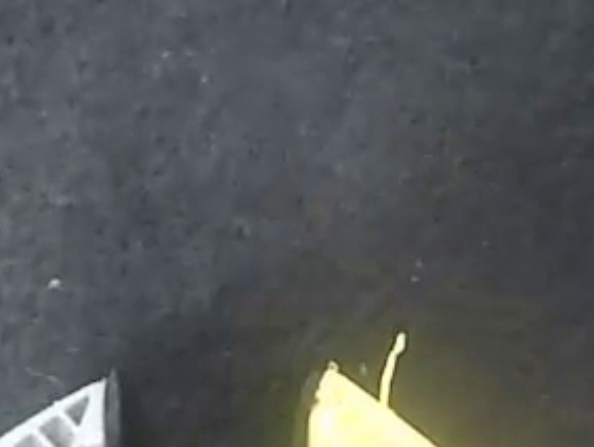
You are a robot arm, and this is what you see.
- Let me know the depth of pixel (55, 114).
a. 3.0 inches
b. 4.3 inches
c. 2.0 inches
d. 1.4 inches
- b
- please estimate depth for pixel (532, 55)
a. 1.2 inches
b. 4.6 inches
c. 2.4 inches
- b
- Distance between pixel (504, 204) and pixel (498, 343) please
- 0.7 inches
- What depth does the camera see pixel (504, 204) at?
a. 22.8 inches
b. 4.7 inches
c. 7.9 inches
d. 13.4 inches
- b
- Depth of pixel (397, 410) from the viewer?
a. 9.0 inches
b. 4.8 inches
c. 2.5 inches
- b
- How far apart, point to point, are pixel (532, 55) and pixel (55, 114)?
a. 2.2 inches
b. 4.4 inches
- a
- how far away is pixel (446, 38) from pixel (397, 410)
a. 1.8 inches
b. 1.1 inches
- a
- Estimate depth: pixel (290, 124).
a. 4.5 inches
b. 9.8 inches
c. 2.0 inches
d. 0.9 inches
- a
